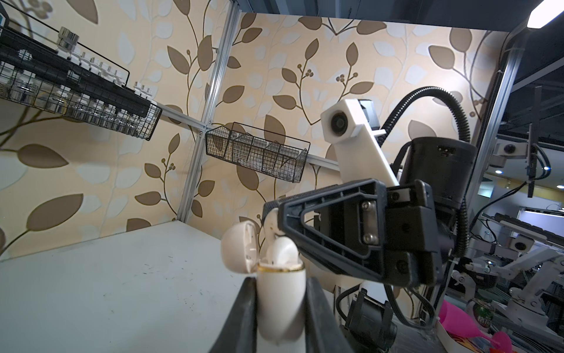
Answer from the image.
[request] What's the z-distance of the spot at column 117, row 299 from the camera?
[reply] Roughly 16.2 inches.
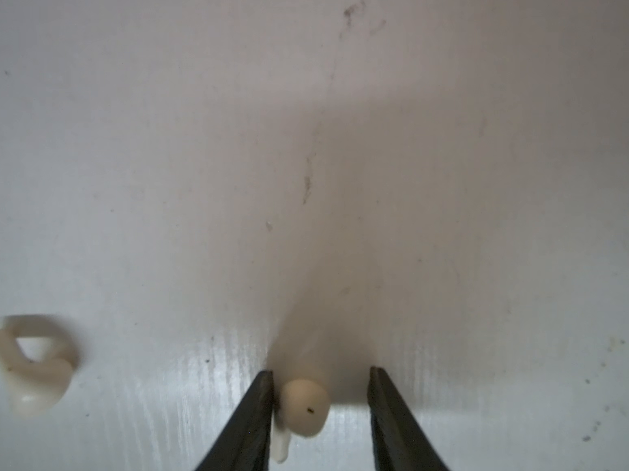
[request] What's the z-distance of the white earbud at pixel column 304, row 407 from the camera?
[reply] Roughly 3.9 inches.
